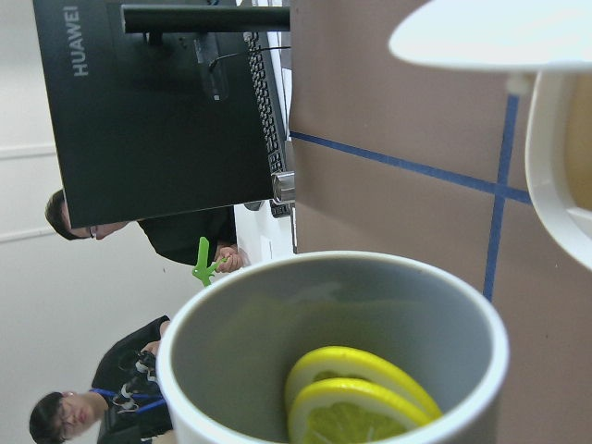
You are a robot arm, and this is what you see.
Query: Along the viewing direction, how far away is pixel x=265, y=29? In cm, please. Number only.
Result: 67.8
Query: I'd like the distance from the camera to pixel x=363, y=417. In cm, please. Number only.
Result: 13.6
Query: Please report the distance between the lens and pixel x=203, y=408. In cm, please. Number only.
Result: 12.7
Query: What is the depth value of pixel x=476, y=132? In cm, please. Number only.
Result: 37.3
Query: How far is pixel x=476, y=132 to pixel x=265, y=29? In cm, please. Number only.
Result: 43.3
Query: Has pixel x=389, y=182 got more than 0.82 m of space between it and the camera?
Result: no
